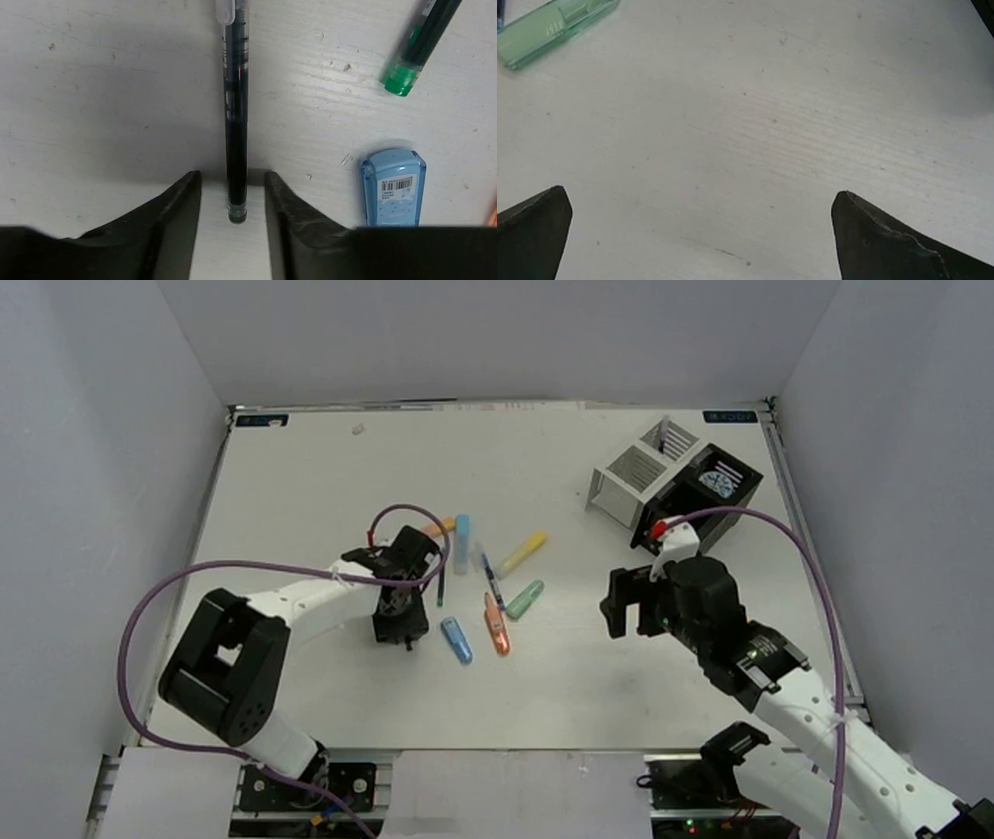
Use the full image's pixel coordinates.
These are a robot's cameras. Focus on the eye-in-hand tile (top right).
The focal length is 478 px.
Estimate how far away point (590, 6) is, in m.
0.292
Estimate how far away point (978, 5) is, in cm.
26.6
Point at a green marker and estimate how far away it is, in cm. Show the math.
Location: (557, 23)
Endpoints: (547, 3), (567, 40)
Size in the image = sqrt((567 - 547)**2 + (40 - 3)**2) = 42 px
Actual size ~ 2.5 cm
Depth = focal length * actual size / size in the image = 478 * 2.5 / 42 = 28.5 cm
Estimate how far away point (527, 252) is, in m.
0.118
